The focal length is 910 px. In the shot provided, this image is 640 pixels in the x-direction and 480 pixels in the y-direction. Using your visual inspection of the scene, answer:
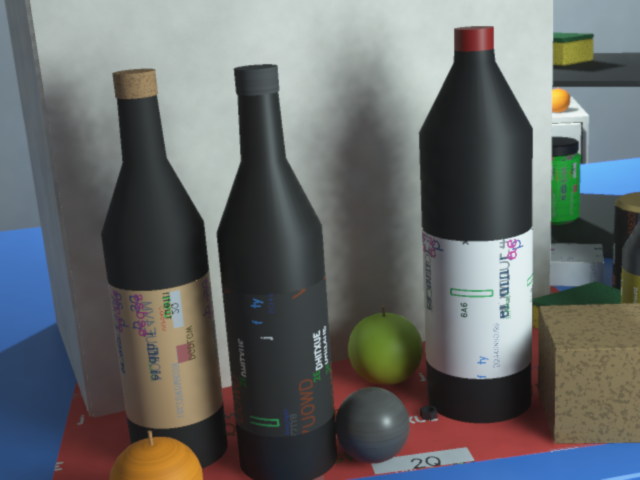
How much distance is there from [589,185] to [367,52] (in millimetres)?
743

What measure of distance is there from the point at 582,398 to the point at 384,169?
0.904 ft

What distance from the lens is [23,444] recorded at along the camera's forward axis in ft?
2.484

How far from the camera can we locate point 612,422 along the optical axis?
69.3 centimetres

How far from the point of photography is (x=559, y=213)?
121.4 cm

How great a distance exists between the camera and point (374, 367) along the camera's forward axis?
0.790 metres

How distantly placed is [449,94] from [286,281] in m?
0.194

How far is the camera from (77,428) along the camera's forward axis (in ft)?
2.549

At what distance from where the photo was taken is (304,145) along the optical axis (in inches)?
31.63

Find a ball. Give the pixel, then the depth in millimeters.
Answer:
[372, 425], 664 millimeters

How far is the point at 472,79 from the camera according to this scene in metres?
0.681

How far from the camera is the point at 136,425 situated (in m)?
0.694

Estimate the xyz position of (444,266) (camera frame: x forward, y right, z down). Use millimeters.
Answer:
(713, 97, 21)

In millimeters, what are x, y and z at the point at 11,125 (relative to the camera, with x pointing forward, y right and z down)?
(3841, -1299, -482)

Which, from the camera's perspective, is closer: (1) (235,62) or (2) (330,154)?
(1) (235,62)

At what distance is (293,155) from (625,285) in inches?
12.12

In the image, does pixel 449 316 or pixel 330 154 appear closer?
pixel 449 316

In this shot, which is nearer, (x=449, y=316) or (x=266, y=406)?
(x=266, y=406)
